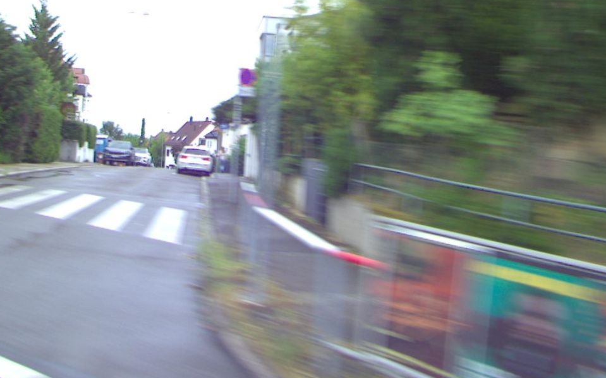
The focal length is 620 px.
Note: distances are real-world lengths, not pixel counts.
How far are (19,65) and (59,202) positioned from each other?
11821mm

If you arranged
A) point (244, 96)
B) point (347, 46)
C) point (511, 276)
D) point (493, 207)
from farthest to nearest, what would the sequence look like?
1. point (244, 96)
2. point (347, 46)
3. point (493, 207)
4. point (511, 276)

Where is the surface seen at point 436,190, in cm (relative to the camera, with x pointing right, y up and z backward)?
(132, -1, -671)

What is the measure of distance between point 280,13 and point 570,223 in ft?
9.84

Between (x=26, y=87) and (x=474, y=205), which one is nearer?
(x=474, y=205)

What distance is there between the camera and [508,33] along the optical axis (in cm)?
847

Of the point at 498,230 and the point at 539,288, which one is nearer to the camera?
the point at 539,288

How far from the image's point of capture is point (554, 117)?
6540 millimetres

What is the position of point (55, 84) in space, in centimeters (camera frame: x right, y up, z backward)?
(-1545, 628, -3696)

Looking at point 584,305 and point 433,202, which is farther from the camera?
point 433,202

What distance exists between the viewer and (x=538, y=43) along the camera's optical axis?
6.47 metres

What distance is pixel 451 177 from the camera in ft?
21.9

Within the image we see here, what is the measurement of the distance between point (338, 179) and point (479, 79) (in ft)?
7.57

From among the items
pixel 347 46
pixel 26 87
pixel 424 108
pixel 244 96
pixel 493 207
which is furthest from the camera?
pixel 26 87

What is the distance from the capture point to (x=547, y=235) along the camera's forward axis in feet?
18.4

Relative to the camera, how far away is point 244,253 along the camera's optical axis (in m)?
8.17

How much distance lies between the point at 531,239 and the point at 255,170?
62.7 ft

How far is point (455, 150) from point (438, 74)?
3.20 feet

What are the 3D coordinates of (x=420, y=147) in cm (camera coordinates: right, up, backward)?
(138, 49, -784)

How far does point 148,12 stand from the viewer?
3247 centimetres

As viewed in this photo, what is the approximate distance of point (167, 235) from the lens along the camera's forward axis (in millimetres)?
9959

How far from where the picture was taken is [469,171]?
6238 mm

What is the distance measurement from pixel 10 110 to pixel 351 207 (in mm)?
18334
